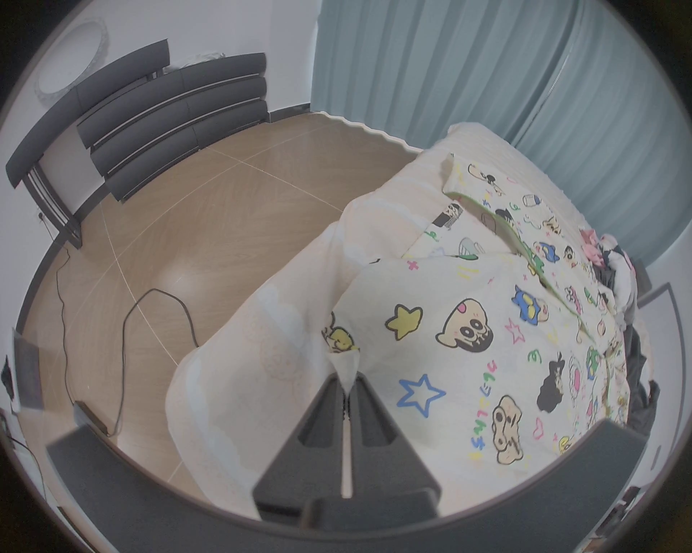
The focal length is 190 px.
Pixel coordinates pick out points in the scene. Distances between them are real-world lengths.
Question: How distant is the spot at pixel (230, 302) from the spot at pixel (225, 225)? A rough figure will do. Tell me briefly.
Answer: I'd say 327 mm.

Question: Distance from camera to the spot at pixel (230, 302): does it exceed 230 mm?
Answer: Yes.

Question: The spot at pixel (225, 225) or the spot at pixel (295, 170), which one's closer? Tell me briefly.
Answer: The spot at pixel (225, 225) is nearer.

